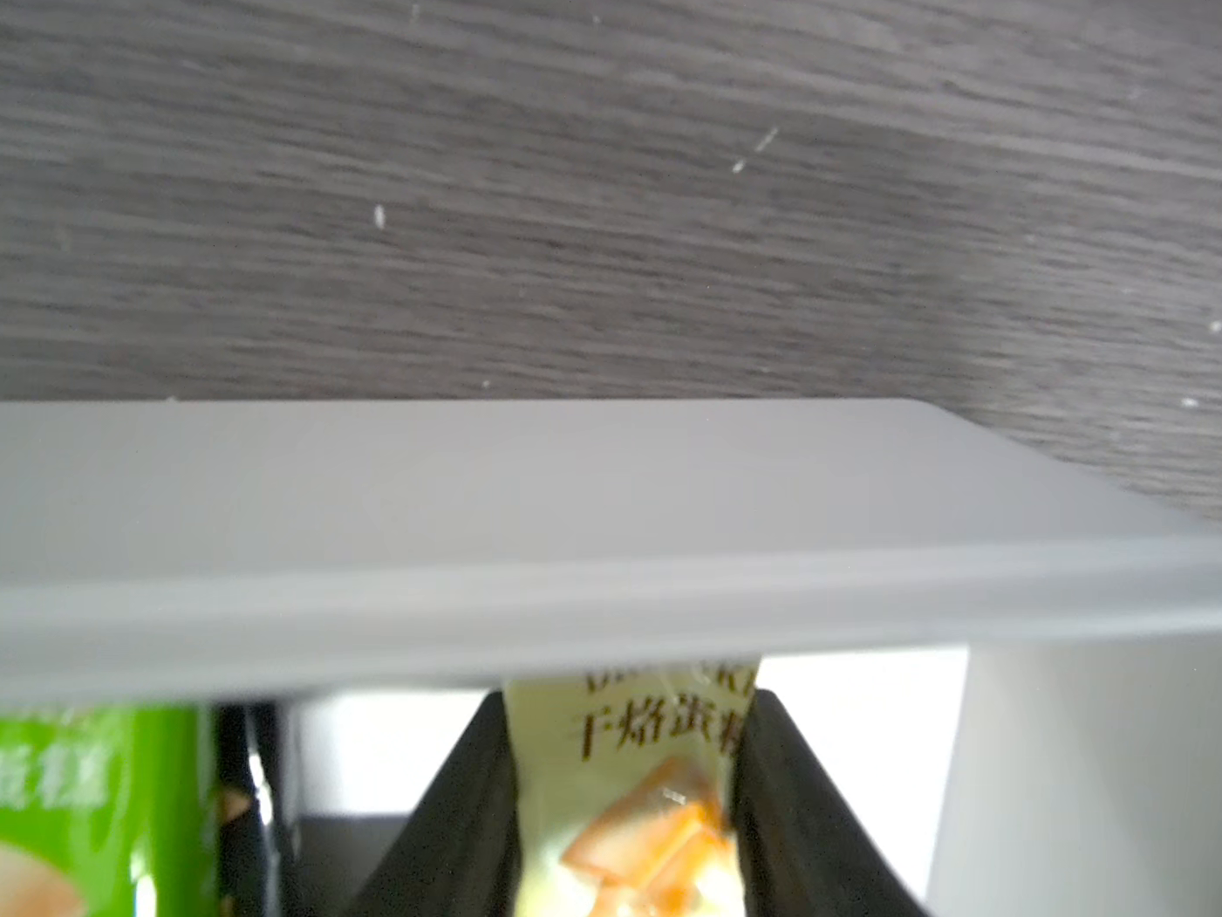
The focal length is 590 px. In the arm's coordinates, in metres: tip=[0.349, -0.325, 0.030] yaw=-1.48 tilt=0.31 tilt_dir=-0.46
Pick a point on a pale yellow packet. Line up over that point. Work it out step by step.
Pale yellow packet: at (624, 739)
Where the gripper would land: (610, 731)
Offset right in the image ≈ -0.002 m
Offset up in the image ≈ 0.015 m
Image right, in the arm's axes = (cos(yaw), sin(yaw)) = (cos(-1.48), sin(-1.48)) = (0.091, -0.996)
Image up, in the arm's axes = (-sin(yaw), cos(yaw)) = (0.996, 0.091)
Move = offset right · image right + offset up · image up = -0.002 · (0.091, -0.996) + 0.015 · (0.996, 0.091) = (0.015, 0.003) m
Goal = tip + move = (0.349, -0.325) + (0.015, 0.003) = (0.364, -0.322) m
Distance to move = √(0.015² + 0.003²) = 0.015 m
Lined up before the move (within 0.02 m)? 0.015 < 0.02, so yes
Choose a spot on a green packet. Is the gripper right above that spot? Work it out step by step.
Green packet: at (19, 823)
Where the gripper would land: (610, 731)
Offset right in the image ≈ -0.068 m
Offset up in the image ≈ 0.014 m (measured in the arm's xy plane; from this camera angle, the point appears below the landing spot)
Image right, in the arm's axes = (cos(yaw), sin(yaw)) = (cos(-1.48), sin(-1.48)) = (0.091, -0.996)
Image up, in the arm's axes = (-sin(yaw), cos(yaw)) = (0.996, 0.091)
Move = offset right · image right + offset up · image up = -0.068 · (0.091, -0.996) + 0.014 · (0.996, 0.091) = (0.008, 0.069) m
Goal = tip + move = (0.349, -0.325) + (0.008, 0.069) = (0.357, -0.256) m
Distance to move = √(0.008² + 0.069²) = 0.069 m
Lined up (within 0.02 m)? 0.069 ≥ 0.02, so no
